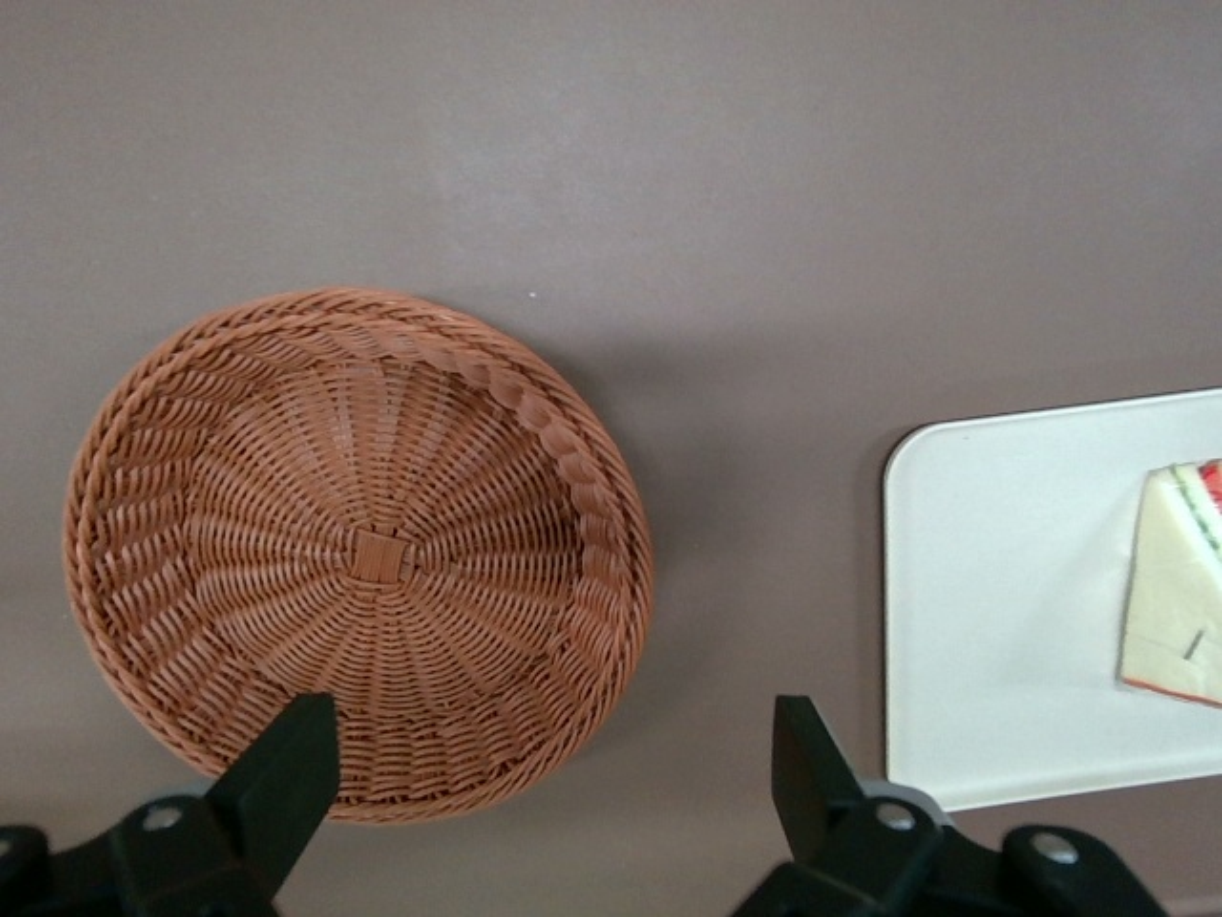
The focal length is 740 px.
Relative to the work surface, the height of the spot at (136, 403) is 5.1 cm.
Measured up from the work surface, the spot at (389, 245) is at 0.0 cm.
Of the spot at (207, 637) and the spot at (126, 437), the spot at (207, 637) is lower.
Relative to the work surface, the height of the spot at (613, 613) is 4.7 cm.
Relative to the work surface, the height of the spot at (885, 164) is 0.0 cm.
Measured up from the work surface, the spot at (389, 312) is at 5.7 cm.
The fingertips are 26.3 cm off the work surface.
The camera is 40.7 cm above the work surface.
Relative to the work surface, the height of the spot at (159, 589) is 2.3 cm.
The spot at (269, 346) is 4.0 cm above the work surface.
